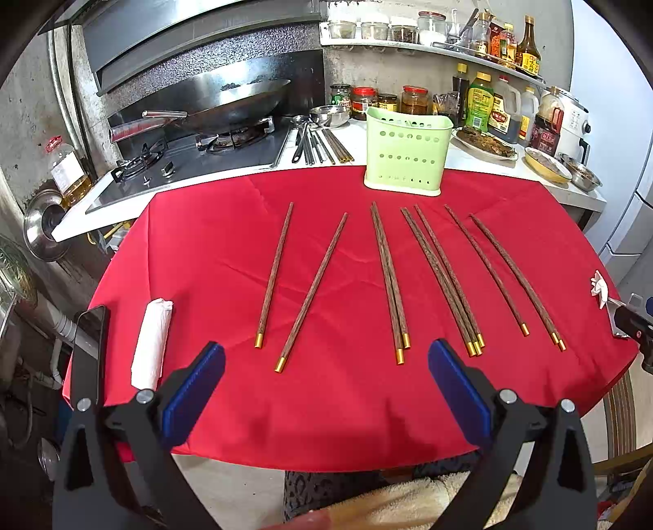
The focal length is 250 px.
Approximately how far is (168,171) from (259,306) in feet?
1.715

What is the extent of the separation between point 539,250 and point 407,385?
1.100ft

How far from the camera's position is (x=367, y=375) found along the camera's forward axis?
22.8 centimetres

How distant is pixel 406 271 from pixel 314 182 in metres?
0.252

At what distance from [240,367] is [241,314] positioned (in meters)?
0.065

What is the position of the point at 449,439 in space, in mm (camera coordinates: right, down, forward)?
(115, 154, 177)

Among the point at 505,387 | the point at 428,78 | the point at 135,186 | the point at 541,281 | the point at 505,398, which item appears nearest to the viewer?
the point at 505,398

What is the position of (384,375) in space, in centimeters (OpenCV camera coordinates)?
(5.7, 9.8, 22.6)

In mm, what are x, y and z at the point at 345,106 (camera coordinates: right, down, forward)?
(62, -547, 682)

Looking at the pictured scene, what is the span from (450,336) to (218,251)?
329 millimetres

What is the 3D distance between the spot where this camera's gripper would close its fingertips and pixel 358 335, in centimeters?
13.2

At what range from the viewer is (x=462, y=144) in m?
0.579

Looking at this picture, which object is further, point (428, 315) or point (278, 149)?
point (278, 149)

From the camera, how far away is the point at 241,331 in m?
0.265

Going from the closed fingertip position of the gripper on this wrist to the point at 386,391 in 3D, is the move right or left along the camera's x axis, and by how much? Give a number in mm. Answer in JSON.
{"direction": "right", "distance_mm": 57}

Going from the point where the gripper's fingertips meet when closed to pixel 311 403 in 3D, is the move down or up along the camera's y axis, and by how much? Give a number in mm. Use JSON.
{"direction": "down", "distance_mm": 86}

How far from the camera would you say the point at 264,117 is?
590 mm

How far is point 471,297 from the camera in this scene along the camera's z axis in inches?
10.71

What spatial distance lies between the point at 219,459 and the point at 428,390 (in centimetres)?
21.4

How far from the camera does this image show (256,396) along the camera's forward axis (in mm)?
219

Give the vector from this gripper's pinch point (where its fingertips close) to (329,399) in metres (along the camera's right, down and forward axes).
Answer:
(0.003, 0.082, 0.084)

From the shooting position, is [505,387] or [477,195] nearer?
[505,387]

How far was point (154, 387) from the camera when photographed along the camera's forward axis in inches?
8.08

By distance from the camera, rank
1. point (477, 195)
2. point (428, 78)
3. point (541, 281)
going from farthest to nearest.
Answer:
point (428, 78)
point (477, 195)
point (541, 281)

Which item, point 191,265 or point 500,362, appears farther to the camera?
point 191,265

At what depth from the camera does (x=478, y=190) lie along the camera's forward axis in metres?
0.420

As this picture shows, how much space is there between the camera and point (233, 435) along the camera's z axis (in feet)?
0.631
